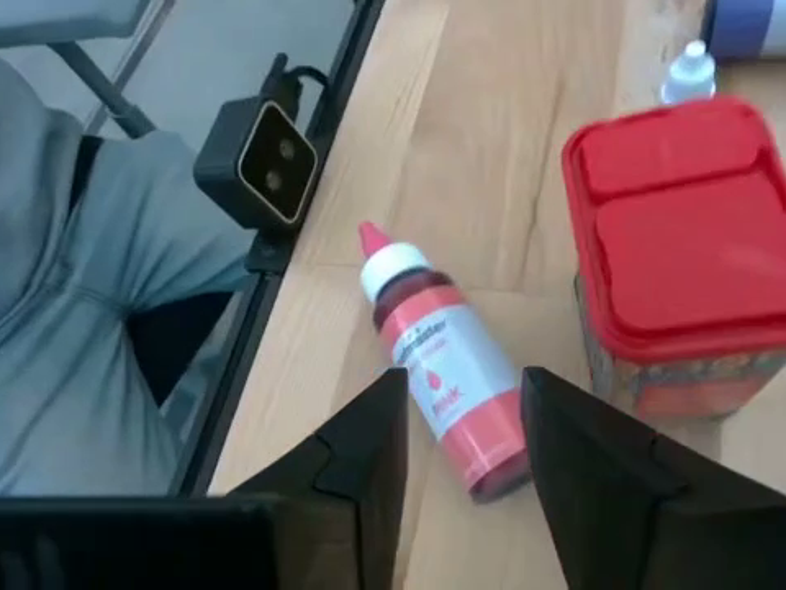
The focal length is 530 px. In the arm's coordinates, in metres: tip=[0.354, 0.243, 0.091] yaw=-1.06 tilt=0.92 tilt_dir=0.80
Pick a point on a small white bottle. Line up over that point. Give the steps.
Small white bottle: pixel (688, 84)
Going straight down, the gripper lands at: (513, 444)
Gap right in the picture ≈ 0.073 m
Gap up in the picture ≈ 0.115 m
Picture right, in the arm's axes = (cos(yaw), sin(yaw)) = (cos(-1.06), sin(-1.06)) = (0.489, -0.872)
Picture up, in the arm's axes = (-sin(yaw), cos(yaw)) = (0.872, 0.489)
Move = gap right × picture right + gap up × picture up = 0.073 × (0.489, -0.872) + 0.115 × (0.872, 0.489) = (0.136, -0.007) m
Goal = tip + move = (0.354, 0.243) + (0.136, -0.007) = (0.490, 0.236) m
Distance to move = √(0.136² + (-0.007)²) = 0.136 m
Already lined up (within 0.02 m)? 0.136 ≥ 0.02, so no
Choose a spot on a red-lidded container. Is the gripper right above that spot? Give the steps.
Red-lidded container: pixel (706, 292)
Going straight down, the gripper lands at: (513, 444)
Gap right in the picture ≈ 0.050 m
Gap up in the picture ≈ 0.016 m
Picture right, in the arm's axes = (cos(yaw), sin(yaw)) = (cos(-1.06), sin(-1.06)) = (0.489, -0.872)
Picture up, in the arm's axes = (-sin(yaw), cos(yaw)) = (0.872, 0.489)
Move = gap right × picture right + gap up × picture up = 0.050 × (0.489, -0.872) + 0.016 × (0.872, 0.489) = (0.038, -0.036) m
Goal = tip + move = (0.354, 0.243) + (0.038, -0.036) = (0.392, 0.207) m
Distance to move = √(0.038² + (-0.036)²) = 0.052 m
Lined up (within 0.02 m)? 0.052 ≥ 0.02, so no
